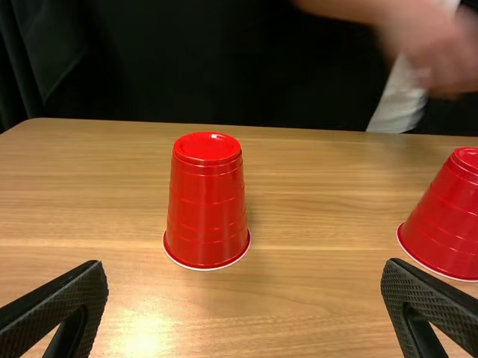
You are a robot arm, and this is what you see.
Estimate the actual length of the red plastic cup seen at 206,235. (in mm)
roughly 135 mm
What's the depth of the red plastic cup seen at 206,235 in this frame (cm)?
roughly 27.4 cm
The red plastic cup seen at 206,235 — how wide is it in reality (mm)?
roughly 71 mm
